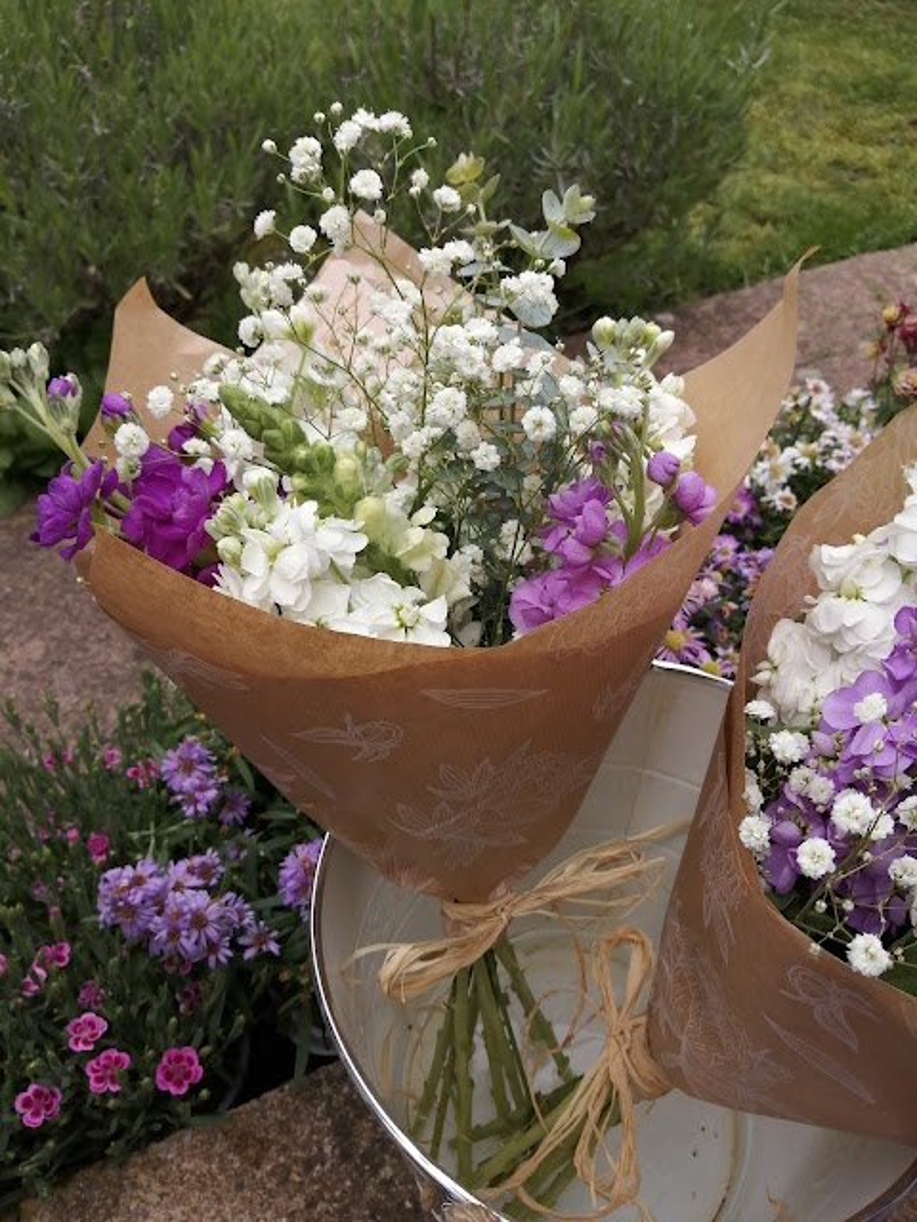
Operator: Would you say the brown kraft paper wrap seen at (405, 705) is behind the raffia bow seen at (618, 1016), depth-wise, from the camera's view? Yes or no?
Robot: No.
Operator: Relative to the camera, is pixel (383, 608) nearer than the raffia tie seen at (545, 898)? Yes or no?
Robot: Yes.
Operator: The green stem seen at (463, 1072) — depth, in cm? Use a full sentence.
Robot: From the viewpoint of this photo, the green stem seen at (463, 1072) is 98.6 cm away.
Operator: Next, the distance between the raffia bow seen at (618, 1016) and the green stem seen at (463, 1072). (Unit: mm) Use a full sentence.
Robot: The green stem seen at (463, 1072) lies at a distance from the raffia bow seen at (618, 1016) of about 86 mm.
